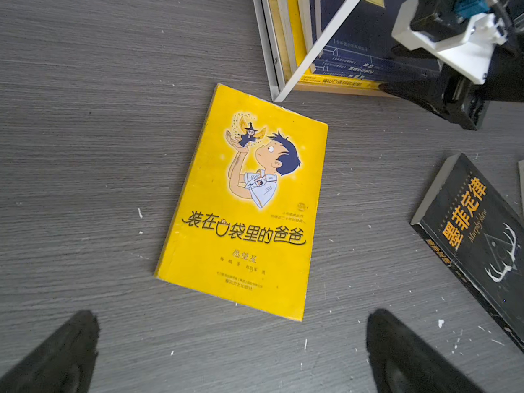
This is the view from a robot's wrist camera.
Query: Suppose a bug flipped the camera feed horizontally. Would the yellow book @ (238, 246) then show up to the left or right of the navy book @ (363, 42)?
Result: Right.
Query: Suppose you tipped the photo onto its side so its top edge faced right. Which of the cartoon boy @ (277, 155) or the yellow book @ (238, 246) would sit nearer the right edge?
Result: The cartoon boy.
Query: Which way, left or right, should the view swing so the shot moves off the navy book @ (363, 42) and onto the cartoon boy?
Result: Left.
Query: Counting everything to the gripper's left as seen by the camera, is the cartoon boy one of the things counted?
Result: No.
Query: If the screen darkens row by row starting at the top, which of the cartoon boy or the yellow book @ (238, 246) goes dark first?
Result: The cartoon boy.
